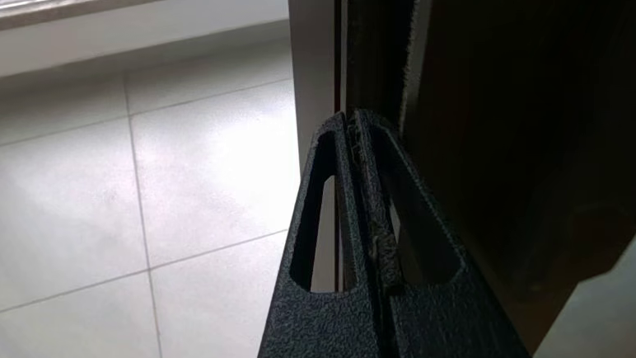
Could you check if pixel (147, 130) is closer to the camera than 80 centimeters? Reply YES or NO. NO
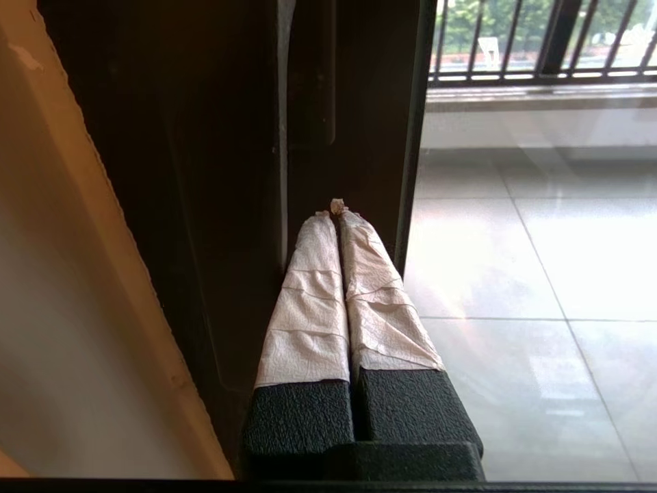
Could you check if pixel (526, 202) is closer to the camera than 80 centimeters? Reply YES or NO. NO
